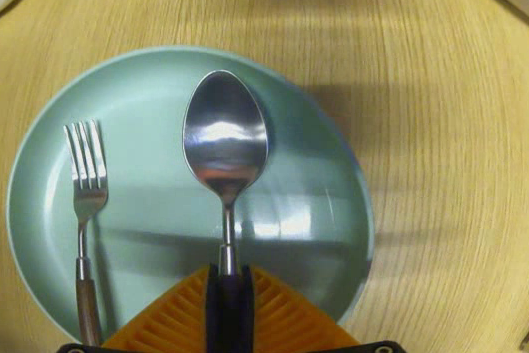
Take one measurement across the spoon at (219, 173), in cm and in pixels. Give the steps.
Actual size ≈ 3.3 cm
Opposite edges: (193, 173), (260, 173)
Size in the image = 260 − 193 = 67 px
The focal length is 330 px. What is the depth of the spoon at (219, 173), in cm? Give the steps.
Distance from the camera = focal length × actual size ÷ size in the image = 330 × 3.3 ÷ 67 = 16.3 cm
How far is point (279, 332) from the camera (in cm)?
8.7
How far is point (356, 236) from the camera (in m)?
0.15
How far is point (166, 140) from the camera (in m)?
0.19
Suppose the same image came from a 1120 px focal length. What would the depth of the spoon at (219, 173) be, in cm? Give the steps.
Distance from the camera = focal length × actual size ÷ size in the image = 1120 × 3.3 ÷ 67 = 55.2 cm
